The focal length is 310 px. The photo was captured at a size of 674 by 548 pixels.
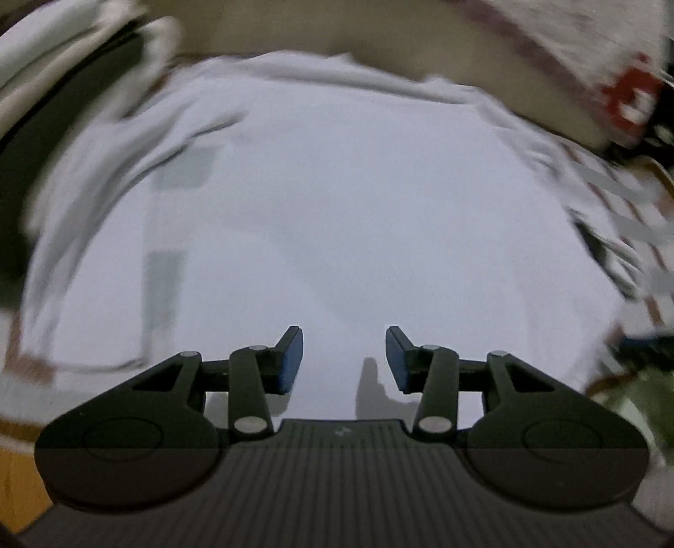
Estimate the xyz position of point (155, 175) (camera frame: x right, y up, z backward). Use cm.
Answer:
(-17.1, 8.1, -24.7)

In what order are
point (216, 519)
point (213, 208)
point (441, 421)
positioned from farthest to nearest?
point (213, 208) > point (441, 421) > point (216, 519)

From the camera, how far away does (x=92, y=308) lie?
173mm

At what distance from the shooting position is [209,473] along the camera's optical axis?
0.044m

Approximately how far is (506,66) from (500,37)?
0.068 meters

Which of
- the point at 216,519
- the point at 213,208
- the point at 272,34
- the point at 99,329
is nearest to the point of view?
the point at 216,519

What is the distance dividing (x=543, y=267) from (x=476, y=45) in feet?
1.399

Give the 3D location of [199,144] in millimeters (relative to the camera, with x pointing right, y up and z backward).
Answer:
(-141, 120, -279)

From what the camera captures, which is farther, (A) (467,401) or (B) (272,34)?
(B) (272,34)

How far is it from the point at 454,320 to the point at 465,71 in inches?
19.64

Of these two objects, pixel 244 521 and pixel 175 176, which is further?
pixel 175 176

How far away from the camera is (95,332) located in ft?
0.541

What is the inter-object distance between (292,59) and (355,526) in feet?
1.639

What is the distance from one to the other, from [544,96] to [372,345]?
0.671 meters

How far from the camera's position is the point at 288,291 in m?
0.216

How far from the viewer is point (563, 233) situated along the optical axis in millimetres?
321

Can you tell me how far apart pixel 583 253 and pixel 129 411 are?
0.440 meters

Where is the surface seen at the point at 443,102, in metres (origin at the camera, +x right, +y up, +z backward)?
(0.159, 0.251, -0.428)

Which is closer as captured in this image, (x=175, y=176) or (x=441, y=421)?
(x=441, y=421)

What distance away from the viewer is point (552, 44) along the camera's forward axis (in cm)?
39.2

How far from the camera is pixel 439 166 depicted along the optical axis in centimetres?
32.4

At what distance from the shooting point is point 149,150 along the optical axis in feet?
0.866

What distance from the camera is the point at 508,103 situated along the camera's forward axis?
53.8 centimetres
